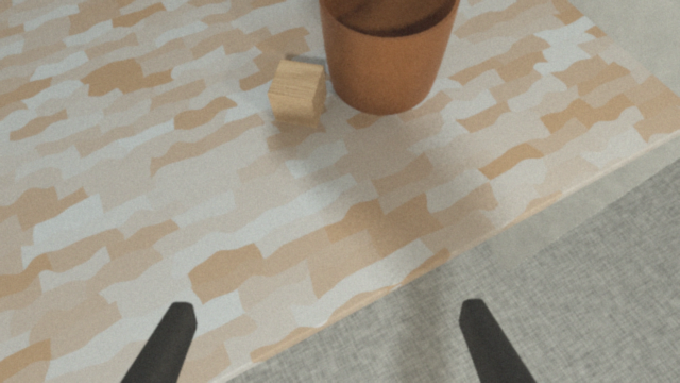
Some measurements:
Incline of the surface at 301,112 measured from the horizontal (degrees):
90
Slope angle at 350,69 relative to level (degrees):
88
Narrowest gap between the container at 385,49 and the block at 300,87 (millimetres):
7
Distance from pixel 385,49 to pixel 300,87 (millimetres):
100
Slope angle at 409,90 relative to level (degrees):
87
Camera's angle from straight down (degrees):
25
